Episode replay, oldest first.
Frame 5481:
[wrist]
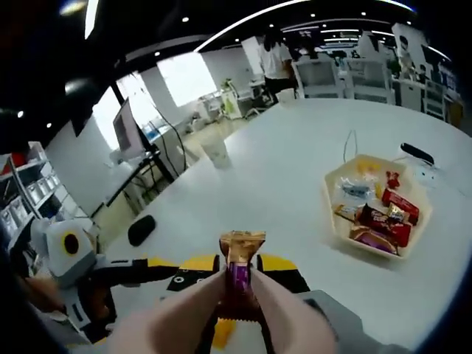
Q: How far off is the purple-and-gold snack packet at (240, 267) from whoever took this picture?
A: 100 millimeters
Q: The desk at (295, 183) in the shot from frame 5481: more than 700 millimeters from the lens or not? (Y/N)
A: N
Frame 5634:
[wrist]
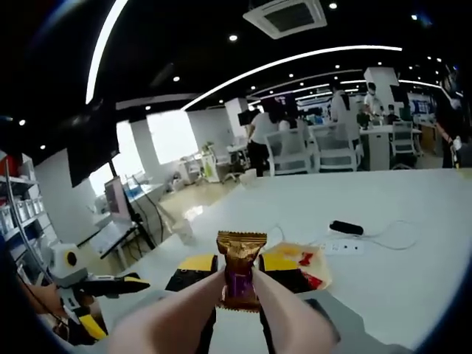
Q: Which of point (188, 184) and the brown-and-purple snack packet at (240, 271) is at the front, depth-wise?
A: the brown-and-purple snack packet at (240, 271)
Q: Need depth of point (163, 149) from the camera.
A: 4490 millimeters
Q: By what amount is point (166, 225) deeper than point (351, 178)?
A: 1563 millimeters
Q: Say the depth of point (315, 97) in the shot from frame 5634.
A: 4543 millimeters
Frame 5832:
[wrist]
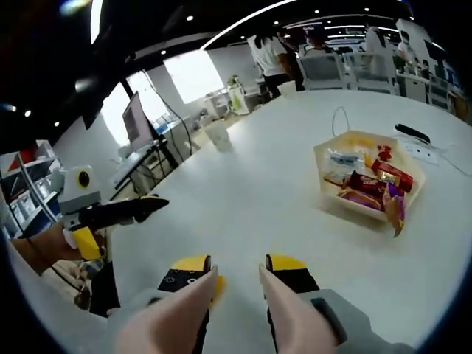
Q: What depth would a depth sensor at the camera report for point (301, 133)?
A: 385 millimeters
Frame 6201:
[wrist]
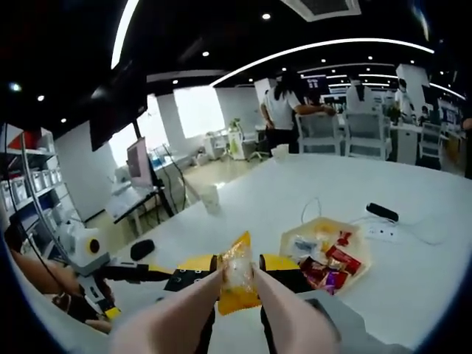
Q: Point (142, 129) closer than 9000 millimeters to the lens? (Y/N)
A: Y
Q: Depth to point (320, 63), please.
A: 3492 millimeters
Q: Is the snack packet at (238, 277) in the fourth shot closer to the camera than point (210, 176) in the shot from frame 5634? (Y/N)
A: Y
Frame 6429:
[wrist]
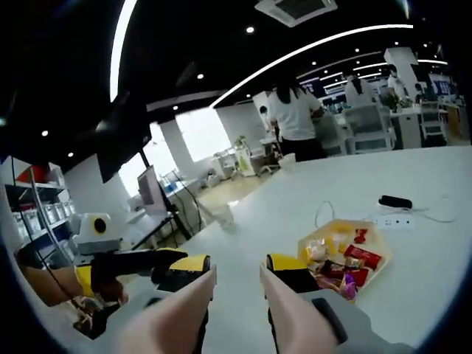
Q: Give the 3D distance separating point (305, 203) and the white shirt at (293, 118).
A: 1002 millimeters
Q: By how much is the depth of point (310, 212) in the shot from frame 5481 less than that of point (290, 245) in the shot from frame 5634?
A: 151 millimeters
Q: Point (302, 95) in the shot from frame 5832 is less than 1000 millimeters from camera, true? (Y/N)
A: Y
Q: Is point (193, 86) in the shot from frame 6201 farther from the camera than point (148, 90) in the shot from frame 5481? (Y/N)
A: Y
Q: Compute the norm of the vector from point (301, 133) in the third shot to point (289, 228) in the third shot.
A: 290 millimeters
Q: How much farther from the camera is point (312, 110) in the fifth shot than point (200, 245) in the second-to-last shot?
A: 790 millimeters
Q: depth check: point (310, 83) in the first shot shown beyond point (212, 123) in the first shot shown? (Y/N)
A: N
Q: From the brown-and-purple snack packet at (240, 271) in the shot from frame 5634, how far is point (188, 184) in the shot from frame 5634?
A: 4741 millimeters
